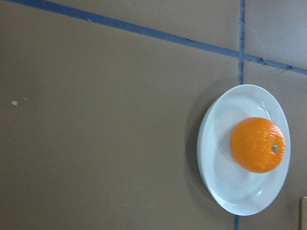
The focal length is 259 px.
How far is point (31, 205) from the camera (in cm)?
24.9
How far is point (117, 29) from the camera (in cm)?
29.9
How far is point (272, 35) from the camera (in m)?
0.45
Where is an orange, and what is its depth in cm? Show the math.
Location: (258, 145)
Edges: (254, 172), (260, 117)
Size in pixels = √((260 − 254)² + (172 − 117)²) = 55 px
True size ≈ 7.9 cm
Depth = focal length × true size / size in pixels = 259 × 7.9 / 55 = 37.2 cm
